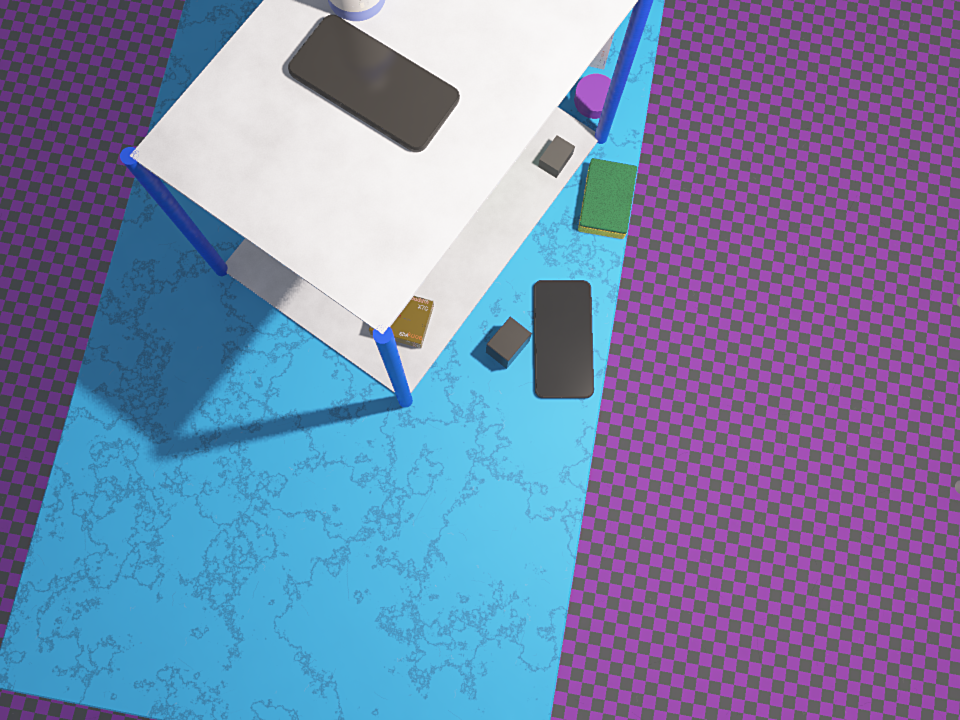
Which is at a greater distance from the camera, the phone located at (374, 83) or the cylinder located at (591, 95)?
cylinder
Which is at a greater distance from the camera, the block located at (508, 342) or the point at (39, 241)?
point at (39, 241)
Which is at a greater distance from the camera, the point at (141, 192) or the point at (393, 20)?
point at (141, 192)
